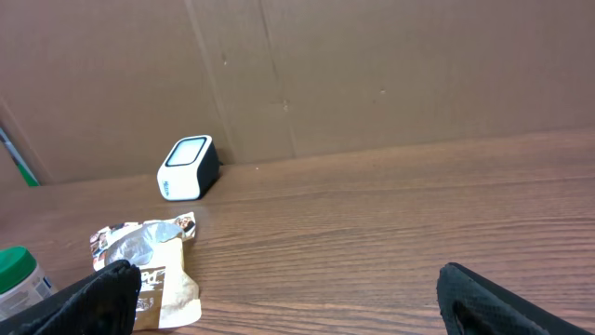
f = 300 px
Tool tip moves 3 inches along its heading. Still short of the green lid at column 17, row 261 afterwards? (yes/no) Yes.
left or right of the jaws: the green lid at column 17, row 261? Left.
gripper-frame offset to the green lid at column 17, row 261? 12.7 inches left, 6.8 inches down, 7.7 inches forward.
